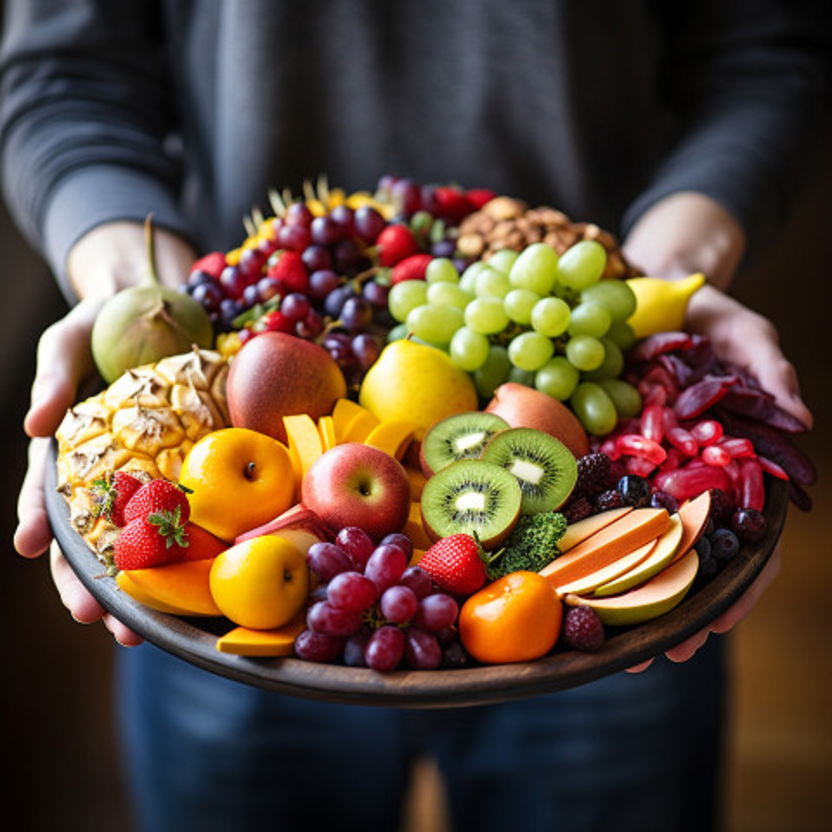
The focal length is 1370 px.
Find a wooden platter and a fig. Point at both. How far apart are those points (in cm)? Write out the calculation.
Wooden platter: at (416, 683), depth ≈ 64.3 cm
Fig: at (146, 325), depth ≈ 80.5 cm
Offset in the image plane ≈ 23.9 cm
Depth offset = 80.5 - 64.3 = 16.2 cm
Distance = √(offset in the image plane² + depth offset²) = √(23.9² + 16.2²) = 28.9 cm
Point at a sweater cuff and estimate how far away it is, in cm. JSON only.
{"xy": [101, 208], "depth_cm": 93.9}
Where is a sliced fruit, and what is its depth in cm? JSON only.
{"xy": [645, 595], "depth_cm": 67.8}
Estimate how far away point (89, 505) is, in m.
0.721
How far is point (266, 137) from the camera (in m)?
0.995
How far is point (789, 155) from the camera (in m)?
1.019
